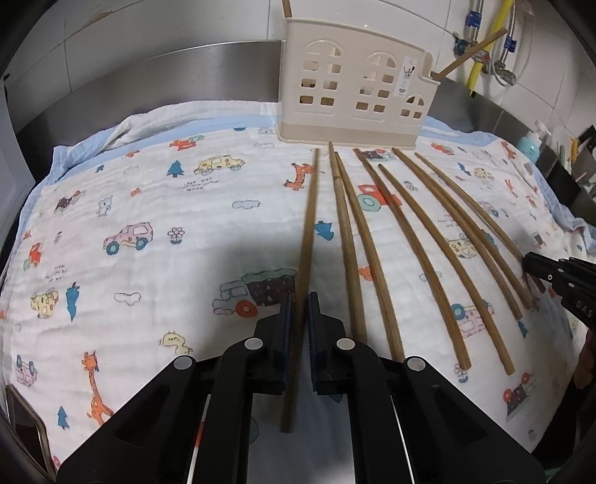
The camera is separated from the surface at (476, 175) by 26.7 cm.
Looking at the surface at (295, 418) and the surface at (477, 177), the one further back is the surface at (477, 177).
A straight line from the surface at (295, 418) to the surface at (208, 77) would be 36.5 cm long.
